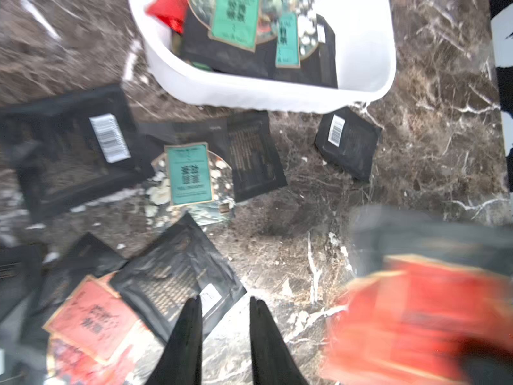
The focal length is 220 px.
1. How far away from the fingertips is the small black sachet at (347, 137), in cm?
around 24.9 cm
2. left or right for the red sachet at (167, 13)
left
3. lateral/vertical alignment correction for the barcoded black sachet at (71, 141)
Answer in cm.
12.0 cm left and 4.4 cm up
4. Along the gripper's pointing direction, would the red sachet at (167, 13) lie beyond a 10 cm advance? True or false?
true
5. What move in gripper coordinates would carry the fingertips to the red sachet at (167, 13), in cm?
4.6 cm left, 12.2 cm up and 13.0 cm forward
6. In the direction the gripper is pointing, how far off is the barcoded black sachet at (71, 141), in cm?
around 9.7 cm
